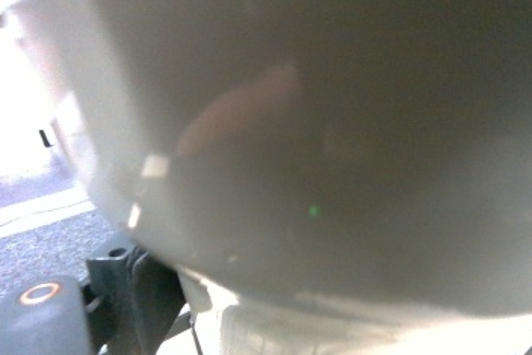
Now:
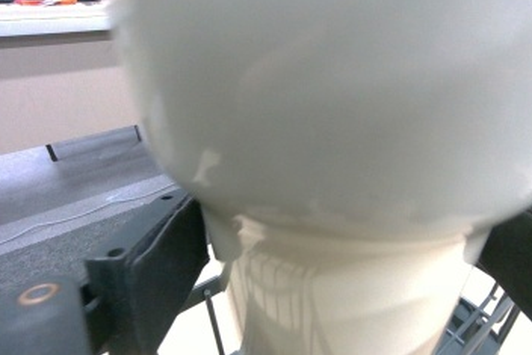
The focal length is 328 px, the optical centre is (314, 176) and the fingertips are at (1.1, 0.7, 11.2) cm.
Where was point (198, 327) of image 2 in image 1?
[182, 351]
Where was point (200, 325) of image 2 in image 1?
[184, 349]
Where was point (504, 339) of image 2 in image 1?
out of view
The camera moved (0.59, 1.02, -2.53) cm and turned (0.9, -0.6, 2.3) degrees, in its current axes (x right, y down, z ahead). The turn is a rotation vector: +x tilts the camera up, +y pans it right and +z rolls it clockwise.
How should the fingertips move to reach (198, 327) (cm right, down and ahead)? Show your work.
Same point in image 1: (182, 351)
Lens distortion: small
Without the rotation = (182, 351) rotated by (-0.9, 0.6, -2.3) degrees = (192, 362)
Disparity in y = 362 - 327 = 35 px
Pixels from centre = 362 - 176 = 186 px
Depth = (focal length · move down - pixels from centre · move ahead) / disparity = (328 · 1.02 - 186 · (-2.53)) / 35 = (334.56 - (-470.58)) / 35 = 805.14 / 35 = 23.0 cm
Right of the camera = (x - centre x) · depth / focal length = (198 - 314) · 23.0 / 328 = -8.1 cm
Down from the camera = (y - centre y) · depth / focal length = (327 - 176) · 23.0 / 328 = 10.6 cm
Offset = (right, down, depth) - fingertips = (-8.1, 10.6, 23.0) - (1.1, 0.7, 11.2) = (-9.2, 9.9, 11.8) cm
Between the fingers? no
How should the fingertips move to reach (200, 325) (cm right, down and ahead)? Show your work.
Same point in image 1: (184, 349)
Lens distortion: small
Without the rotation = (184, 349) rotated by (-0.9, 0.6, -2.3) degrees = (194, 360)
Disparity in y = 360 - 325 = 35 px
Pixels from centre = 360 - 176 = 184 px
Depth = (focal length · move down - pixels from centre · move ahead) / disparity = (328 · 1.02 - 184 · (-2.53)) / 35 = (334.56 - (-465.52)) / 35 = 800.08 / 35 = 22.9 cm
Right of the camera = (x - centre x) · depth / focal length = (200 - 314) · 22.9 / 328 = -8.0 cm
Down from the camera = (y - centre y) · depth / focal length = (325 - 176) · 22.9 / 328 = 10.4 cm
Offset = (right, down, depth) - fingertips = (-8.0, 10.4, 22.9) - (1.1, 0.7, 11.2) = (-9.1, 9.7, 11.7) cm
Between the fingers? no
